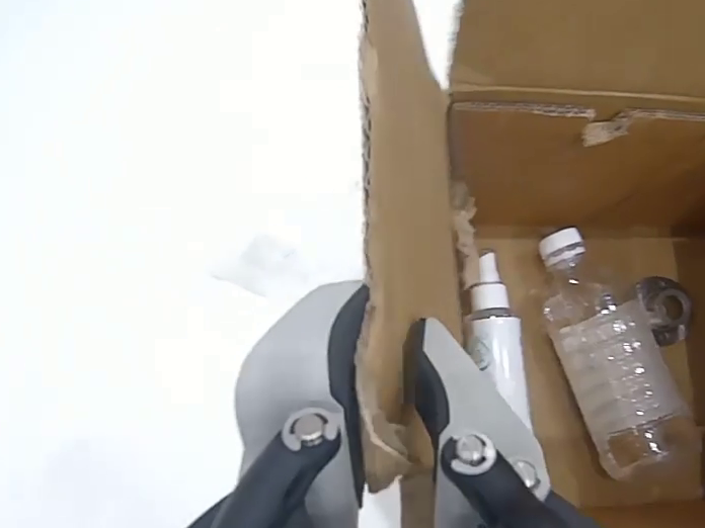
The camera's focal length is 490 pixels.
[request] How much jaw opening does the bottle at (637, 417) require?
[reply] 0.064 m.
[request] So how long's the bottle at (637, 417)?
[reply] 0.219 m.
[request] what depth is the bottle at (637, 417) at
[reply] 0.322 m.
